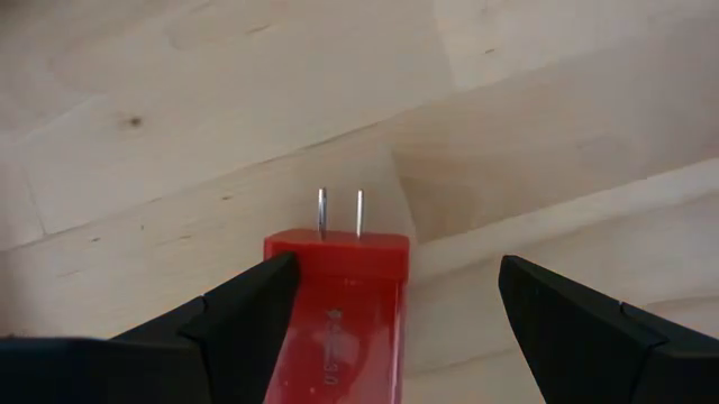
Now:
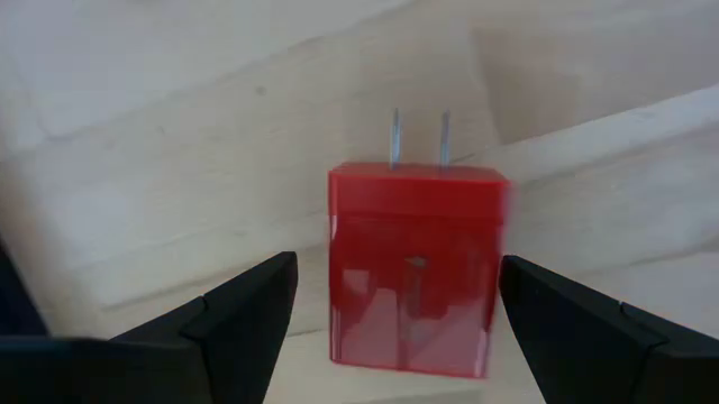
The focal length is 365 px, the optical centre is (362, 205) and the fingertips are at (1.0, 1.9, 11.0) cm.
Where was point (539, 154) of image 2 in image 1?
[450, 248]
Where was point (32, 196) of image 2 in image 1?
[23, 284]
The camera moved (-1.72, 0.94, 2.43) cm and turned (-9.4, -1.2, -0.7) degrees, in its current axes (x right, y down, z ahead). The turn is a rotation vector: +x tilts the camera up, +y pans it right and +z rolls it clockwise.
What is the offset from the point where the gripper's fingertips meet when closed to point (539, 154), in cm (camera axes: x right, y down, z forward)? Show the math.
Same point in image 1: (450, 248)
Lens distortion: small
Corrected for the turn = (450, 248) rotated by (9.4, 1.2, 0.7) degrees = (457, 189)
Parallax in x = 457 − 539 = -82 px
Pixels from centre = 457 − 362 = 95 px
Depth = (focal length × move right − pixels from centre × move ahead) ÷ parallax = (365 × (-1.72) − 95 × 2.43) ÷ (-82) = (-627.8 − 230.85) ÷ (-82) = -858.65 ÷ (-82) = 10.5 cm
Right of the camera = (x − centre x) × depth ÷ focal length = (539 − 362) × 10.5 ÷ 365 = 5.1 cm
Down from the camera = (y − centre y) × depth ÷ focal length = (154 − 205) × 10.5 ÷ 365 = -1.5 cm
Offset = (right, down, depth) − fingertips = (5.1, -1.5, 10.5) − (1.0, 1.9, 11.0) = (4.1, -3.4, -0.5) cm
Is that point where the fingertips would close? no
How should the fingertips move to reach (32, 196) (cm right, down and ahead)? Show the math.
Same point in image 1: (23, 284)
Lens distortion: small
Corrected for the turn = (23, 284) rotated by (9.4, 1.2, 0.7) degrees = (43, 218)
Parallax in y = 218 − 196 = 22 px
Pixels from centre = 218 − 205 = 13 px
Depth = (focal length × move down − pixels from centre × move ahead) ÷ parallax = (365 × 0.94 − 13 × 2.43) ÷ 22 = (343.1 − 31.59) ÷ 22 = 311.51 ÷ 22 = 14.2 cm
Right of the camera ≈ -13.1 cm
Down from the camera ≈ -0.3 cm
Offset = (right, down, depth) − fingertips = (-13.1, -0.3, 14.2) − (1.0, 1.9, 11.0) = (-14.1, -2.2, 3.2) cm
Is that point where the fingertips would close? no
